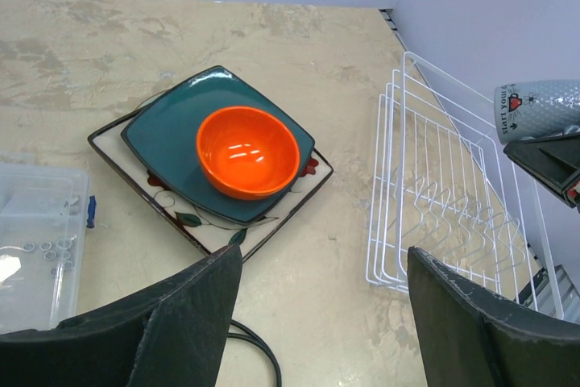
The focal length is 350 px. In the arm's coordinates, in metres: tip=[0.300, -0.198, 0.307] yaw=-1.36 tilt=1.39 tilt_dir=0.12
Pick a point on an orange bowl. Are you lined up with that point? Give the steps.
Orange bowl: at (246, 145)
Going straight down, the gripper lands at: (204, 338)
Gap right in the image ≈ -0.004 m
Gap up in the image ≈ 0.200 m
Image right, in the arm's axes = (cos(yaw), sin(yaw)) = (cos(-1.36), sin(-1.36)) = (0.209, -0.978)
Image up, in the arm's axes = (-sin(yaw), cos(yaw)) = (0.978, 0.209)
Move = gap right × image right + gap up × image up = -0.004 × (0.209, -0.978) + 0.200 × (0.978, 0.209) = (0.195, 0.046) m
New position = tip + move = (0.300, -0.198) + (0.195, 0.046) = (0.495, -0.152) m
Distance to move = √(0.195² + 0.046²) = 0.200 m
Lined up (within 0.02 m)? 0.200 ≥ 0.02, so no
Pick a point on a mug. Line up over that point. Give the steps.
Mug: at (543, 109)
Going straight down, the gripper lands at: (204, 338)
Gap right in the image ≈ 0.254 m
Gap up in the image ≈ 0.208 m
Image right, in the arm's axes = (cos(yaw), sin(yaw)) = (cos(-1.36), sin(-1.36)) = (0.209, -0.978)
Image up, in the arm's axes = (-sin(yaw), cos(yaw)) = (0.978, 0.209)
Move = gap right × image right + gap up × image up = 0.254 × (0.209, -0.978) + 0.208 × (0.978, 0.209) = (0.257, -0.205) m
New position = tip + move = (0.300, -0.198) + (0.257, -0.205) = (0.557, -0.403) m
Distance to move = √(0.257² + (-0.205)²) = 0.329 m
Lined up before moving (within 0.02 m)? 0.329 ≥ 0.02, so no
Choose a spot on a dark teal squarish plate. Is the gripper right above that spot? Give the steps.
Dark teal squarish plate: at (159, 136)
Going straight down, the gripper lands at: (204, 338)
Gap right in the image ≈ -0.097 m
Gap up in the image ≈ 0.197 m
Image right, in the arm's axes = (cos(yaw), sin(yaw)) = (cos(-1.36), sin(-1.36)) = (0.209, -0.978)
Image up, in the arm's axes = (-sin(yaw), cos(yaw)) = (0.978, 0.209)
Move = gap right × image right + gap up × image up = -0.097 × (0.209, -0.978) + 0.197 × (0.978, 0.209) = (0.172, 0.136) m
New position = tip + move = (0.300, -0.198) + (0.172, 0.136) = (0.472, -0.062) m
Distance to move = √(0.172² + 0.136²) = 0.219 m
Lined up (within 0.02 m)? 0.219 ≥ 0.02, so no
